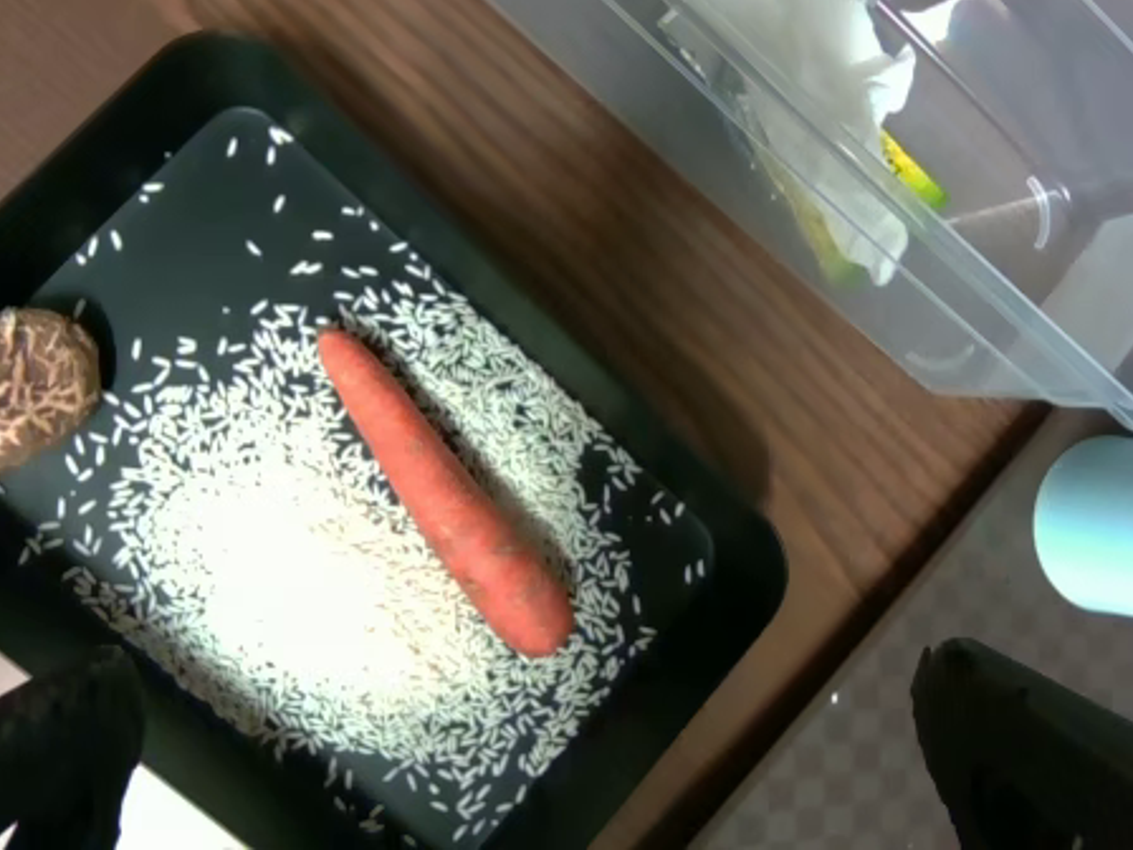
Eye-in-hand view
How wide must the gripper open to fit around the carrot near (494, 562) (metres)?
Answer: 0.023 metres
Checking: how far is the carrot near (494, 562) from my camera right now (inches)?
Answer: Looks like 10.9 inches.
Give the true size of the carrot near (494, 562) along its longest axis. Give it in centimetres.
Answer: About 13.6 centimetres.
